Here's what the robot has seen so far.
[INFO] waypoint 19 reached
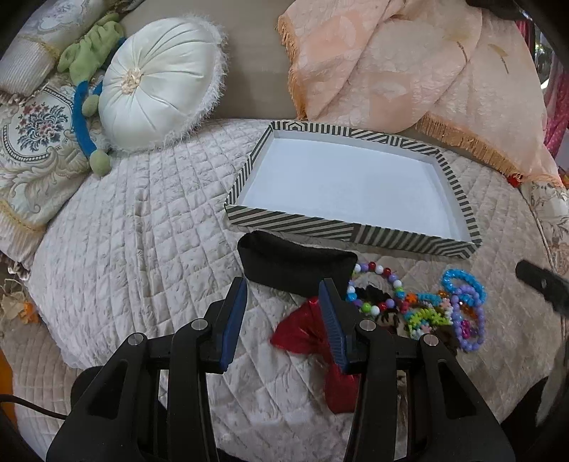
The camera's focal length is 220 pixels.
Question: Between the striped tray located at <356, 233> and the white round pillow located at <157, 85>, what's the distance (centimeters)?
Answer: Approximately 47.8 centimetres.

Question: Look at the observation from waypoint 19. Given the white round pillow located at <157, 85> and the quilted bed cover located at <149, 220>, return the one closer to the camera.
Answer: The quilted bed cover.

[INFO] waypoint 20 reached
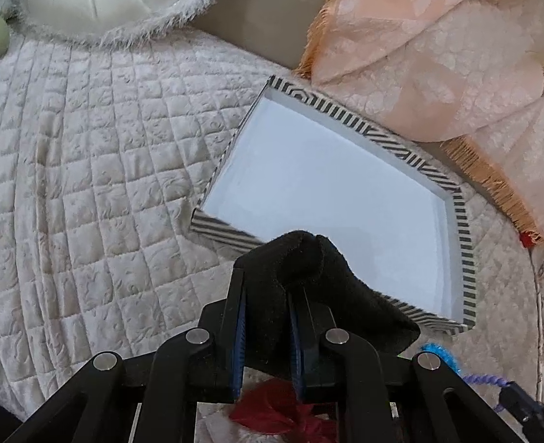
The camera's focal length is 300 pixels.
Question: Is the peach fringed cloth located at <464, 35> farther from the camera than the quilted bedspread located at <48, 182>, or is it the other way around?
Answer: The peach fringed cloth.

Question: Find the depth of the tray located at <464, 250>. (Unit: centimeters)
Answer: Approximately 35.0 centimetres.

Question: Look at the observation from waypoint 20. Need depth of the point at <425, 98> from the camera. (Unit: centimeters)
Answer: Approximately 40.6 centimetres.

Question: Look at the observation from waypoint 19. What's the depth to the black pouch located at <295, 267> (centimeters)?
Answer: Approximately 18.5 centimetres.

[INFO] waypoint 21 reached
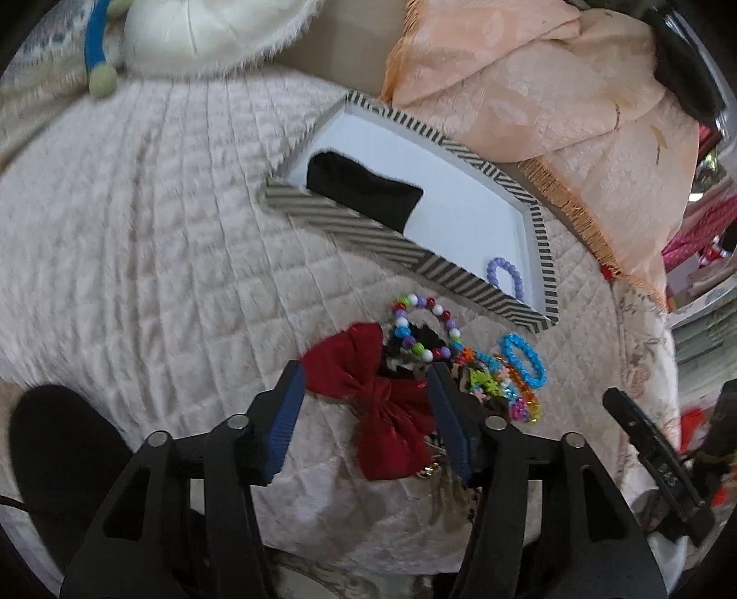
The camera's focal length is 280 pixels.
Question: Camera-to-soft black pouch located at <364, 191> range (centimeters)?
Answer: Approximately 22.5 centimetres.

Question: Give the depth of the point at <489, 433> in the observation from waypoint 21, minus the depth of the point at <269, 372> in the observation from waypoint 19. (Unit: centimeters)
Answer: -9.4 centimetres.

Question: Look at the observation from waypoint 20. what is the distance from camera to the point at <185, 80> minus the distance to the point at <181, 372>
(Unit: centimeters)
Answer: Approximately 28.7 centimetres.

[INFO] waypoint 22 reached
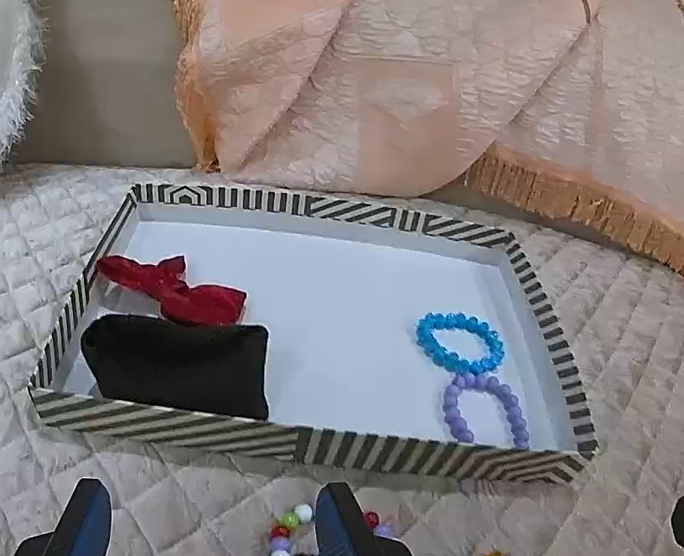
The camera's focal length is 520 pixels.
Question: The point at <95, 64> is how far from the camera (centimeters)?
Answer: Approximately 49.5 centimetres.

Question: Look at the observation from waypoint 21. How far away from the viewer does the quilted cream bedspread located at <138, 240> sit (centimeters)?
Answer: Approximately 17.6 centimetres.

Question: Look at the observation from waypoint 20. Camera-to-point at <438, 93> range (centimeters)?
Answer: Approximately 39.3 centimetres.

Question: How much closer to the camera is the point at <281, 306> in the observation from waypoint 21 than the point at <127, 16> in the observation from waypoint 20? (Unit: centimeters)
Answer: 9.0 centimetres.

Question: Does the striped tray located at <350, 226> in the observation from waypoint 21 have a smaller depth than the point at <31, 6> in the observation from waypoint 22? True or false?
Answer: True.

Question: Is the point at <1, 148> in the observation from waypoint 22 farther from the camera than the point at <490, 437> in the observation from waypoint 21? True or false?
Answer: True.

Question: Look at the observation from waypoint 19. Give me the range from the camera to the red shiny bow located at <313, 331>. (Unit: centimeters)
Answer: Approximately 16.6 centimetres.

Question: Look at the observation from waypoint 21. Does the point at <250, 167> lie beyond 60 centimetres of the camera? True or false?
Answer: False.

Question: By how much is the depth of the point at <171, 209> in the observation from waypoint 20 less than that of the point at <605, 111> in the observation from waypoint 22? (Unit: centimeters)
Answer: 21.9 centimetres.

